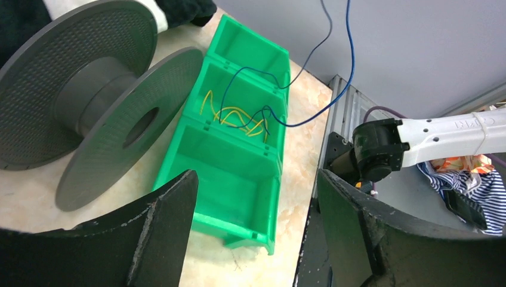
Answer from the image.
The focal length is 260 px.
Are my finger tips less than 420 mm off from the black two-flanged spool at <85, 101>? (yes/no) Yes.
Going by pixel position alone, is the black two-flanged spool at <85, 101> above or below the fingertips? Above.
